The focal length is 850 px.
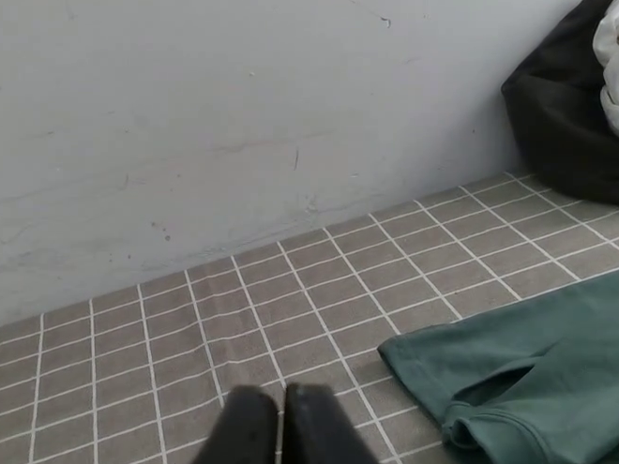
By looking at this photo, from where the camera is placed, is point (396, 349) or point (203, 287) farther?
point (203, 287)

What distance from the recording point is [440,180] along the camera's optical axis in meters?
0.86

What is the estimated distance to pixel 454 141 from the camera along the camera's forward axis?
33.43 inches

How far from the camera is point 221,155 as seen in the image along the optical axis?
80.2 centimetres

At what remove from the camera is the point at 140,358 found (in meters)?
0.70

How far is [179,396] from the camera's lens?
636 millimetres

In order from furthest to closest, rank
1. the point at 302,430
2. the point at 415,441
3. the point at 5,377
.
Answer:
the point at 5,377 > the point at 415,441 > the point at 302,430

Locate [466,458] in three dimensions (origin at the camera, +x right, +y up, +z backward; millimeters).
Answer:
(93, -135, -508)

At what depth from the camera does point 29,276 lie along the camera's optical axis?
0.81 m

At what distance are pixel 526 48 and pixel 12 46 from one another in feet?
1.56

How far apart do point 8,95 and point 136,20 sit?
13.0 centimetres

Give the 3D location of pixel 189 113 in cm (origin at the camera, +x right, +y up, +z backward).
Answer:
(-11.1, 11.0, -77.9)

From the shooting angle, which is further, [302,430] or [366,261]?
[366,261]

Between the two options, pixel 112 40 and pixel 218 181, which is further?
pixel 218 181

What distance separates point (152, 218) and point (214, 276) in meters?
0.08

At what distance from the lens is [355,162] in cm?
83.5

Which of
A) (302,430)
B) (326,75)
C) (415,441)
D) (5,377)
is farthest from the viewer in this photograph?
(326,75)

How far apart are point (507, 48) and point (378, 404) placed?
407 mm

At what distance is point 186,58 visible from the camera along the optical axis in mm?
757

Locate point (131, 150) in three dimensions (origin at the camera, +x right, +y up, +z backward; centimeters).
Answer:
(-16.5, 7.6, -78.1)

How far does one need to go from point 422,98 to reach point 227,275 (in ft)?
0.83

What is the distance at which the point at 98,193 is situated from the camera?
0.79m

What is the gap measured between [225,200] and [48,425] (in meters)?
0.28
